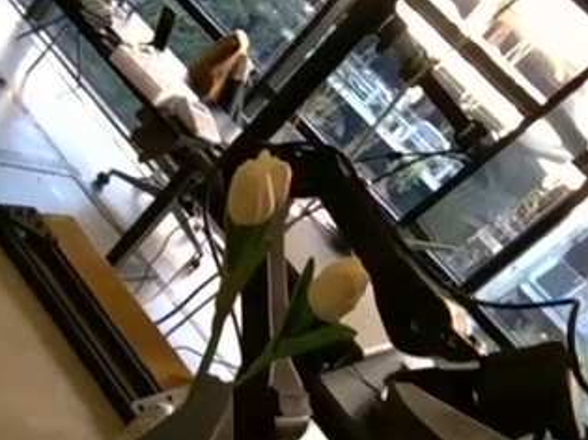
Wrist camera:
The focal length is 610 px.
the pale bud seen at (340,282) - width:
4 cm
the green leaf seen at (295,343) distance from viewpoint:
42 cm
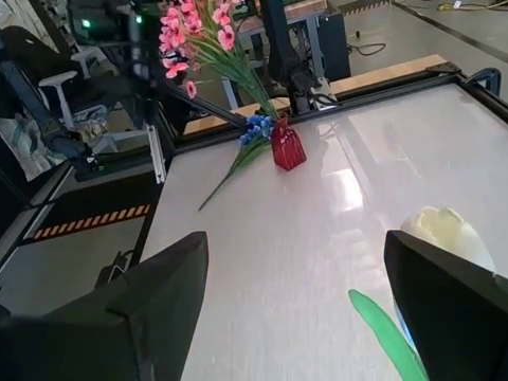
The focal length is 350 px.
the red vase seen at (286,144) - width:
6 cm
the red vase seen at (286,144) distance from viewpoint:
69 cm
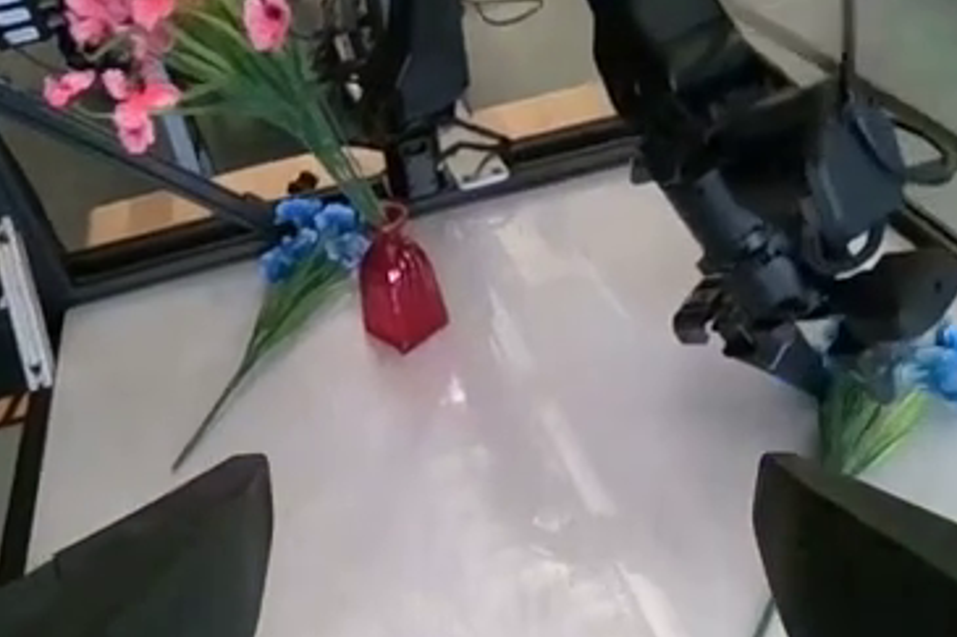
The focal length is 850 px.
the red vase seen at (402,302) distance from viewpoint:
66 cm
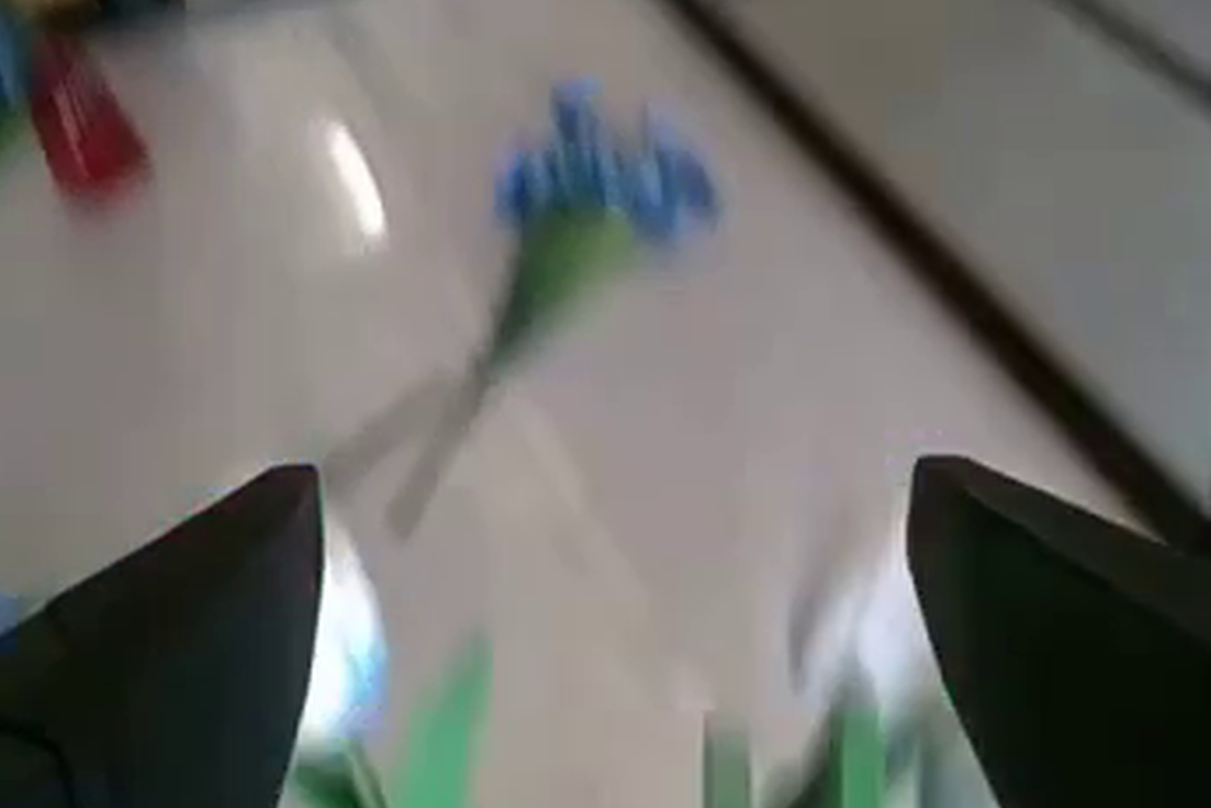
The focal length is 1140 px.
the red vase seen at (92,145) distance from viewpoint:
73 cm
